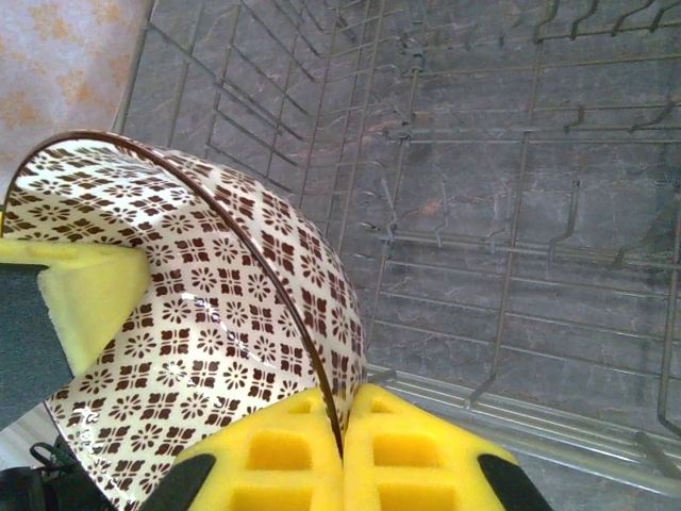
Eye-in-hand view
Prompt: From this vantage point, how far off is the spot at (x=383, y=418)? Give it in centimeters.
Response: 7.5 cm

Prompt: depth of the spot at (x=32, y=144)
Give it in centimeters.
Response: 63.9 cm

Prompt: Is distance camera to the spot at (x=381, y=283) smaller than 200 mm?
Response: no

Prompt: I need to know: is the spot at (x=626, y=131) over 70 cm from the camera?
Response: no

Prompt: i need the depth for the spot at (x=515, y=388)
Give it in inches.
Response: 13.6 in

